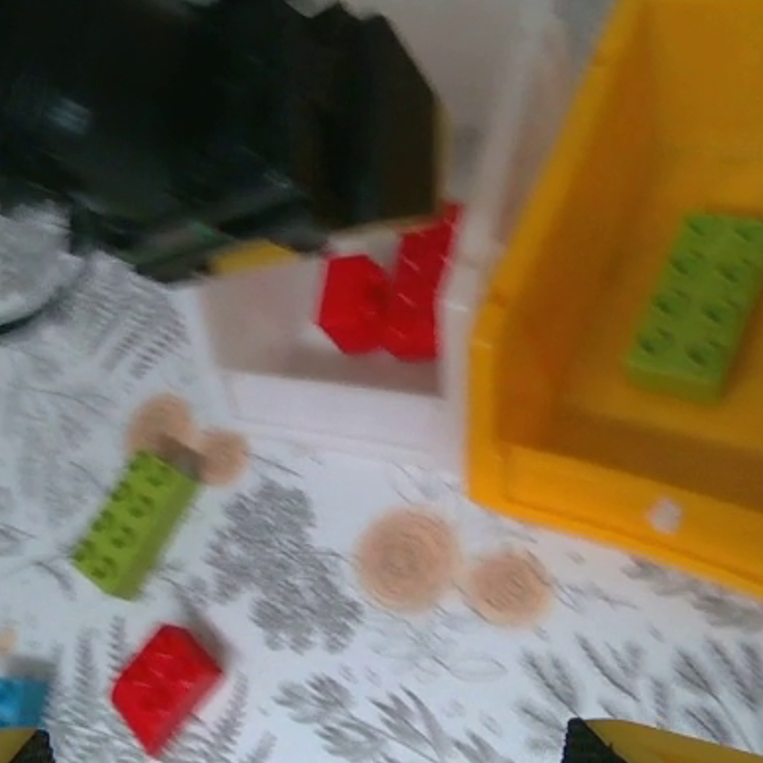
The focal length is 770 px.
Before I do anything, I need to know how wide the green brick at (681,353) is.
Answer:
3.1 cm.
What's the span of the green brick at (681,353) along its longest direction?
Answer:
6.7 cm.
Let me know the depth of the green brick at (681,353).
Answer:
26.2 cm.
